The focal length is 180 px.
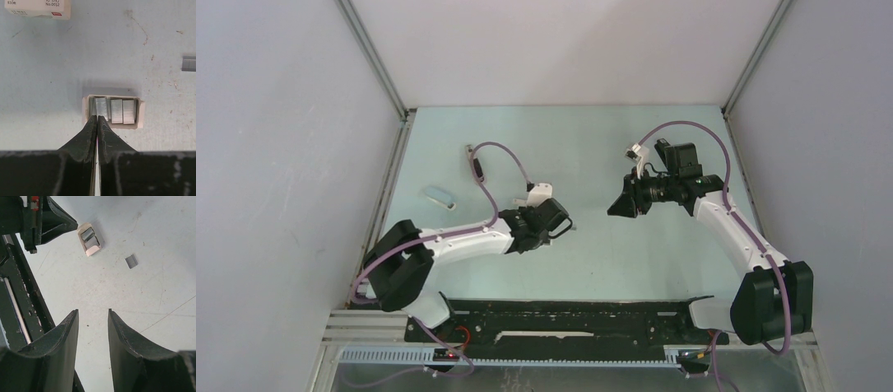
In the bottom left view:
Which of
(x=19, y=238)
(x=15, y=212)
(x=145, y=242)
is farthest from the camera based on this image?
(x=19, y=238)

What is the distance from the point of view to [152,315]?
0.951ft

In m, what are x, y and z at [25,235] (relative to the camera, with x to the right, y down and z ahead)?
(-0.097, -0.078, 0.233)

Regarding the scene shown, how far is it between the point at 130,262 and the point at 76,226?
0.377 feet

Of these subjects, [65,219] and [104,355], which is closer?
[65,219]

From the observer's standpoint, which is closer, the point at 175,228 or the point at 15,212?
the point at 15,212

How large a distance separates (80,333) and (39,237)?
19.3 centimetres

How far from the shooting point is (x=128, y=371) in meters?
0.064

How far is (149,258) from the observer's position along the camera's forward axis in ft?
0.989

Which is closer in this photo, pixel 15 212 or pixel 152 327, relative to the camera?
pixel 15 212

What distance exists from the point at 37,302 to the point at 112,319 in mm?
338

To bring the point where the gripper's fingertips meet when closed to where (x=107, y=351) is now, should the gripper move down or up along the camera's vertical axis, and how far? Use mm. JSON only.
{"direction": "down", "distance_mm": 88}

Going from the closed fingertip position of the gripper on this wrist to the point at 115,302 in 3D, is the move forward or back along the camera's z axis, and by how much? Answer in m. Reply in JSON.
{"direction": "forward", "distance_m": 0.172}

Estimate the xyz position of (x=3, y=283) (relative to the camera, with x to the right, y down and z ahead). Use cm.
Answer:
(-25.9, -3.0, 47.5)

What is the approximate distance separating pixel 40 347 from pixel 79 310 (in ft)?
0.927

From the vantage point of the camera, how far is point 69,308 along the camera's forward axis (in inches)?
14.50

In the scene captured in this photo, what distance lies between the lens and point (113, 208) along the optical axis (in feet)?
1.124

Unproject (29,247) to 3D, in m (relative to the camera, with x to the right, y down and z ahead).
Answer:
(-0.101, -0.069, 0.256)

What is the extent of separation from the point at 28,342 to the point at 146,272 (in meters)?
0.308

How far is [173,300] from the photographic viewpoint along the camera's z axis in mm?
277

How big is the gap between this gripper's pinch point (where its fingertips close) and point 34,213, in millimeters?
148

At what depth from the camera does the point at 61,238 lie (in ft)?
1.304

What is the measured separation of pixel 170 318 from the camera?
0.277 metres

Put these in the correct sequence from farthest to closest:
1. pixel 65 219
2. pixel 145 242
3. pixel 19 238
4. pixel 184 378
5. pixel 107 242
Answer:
pixel 19 238, pixel 107 242, pixel 145 242, pixel 65 219, pixel 184 378

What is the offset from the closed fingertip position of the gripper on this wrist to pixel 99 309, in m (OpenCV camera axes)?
(0.008, 0.013, 0.186)

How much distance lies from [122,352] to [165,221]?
0.925ft

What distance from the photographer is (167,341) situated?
0.276 metres
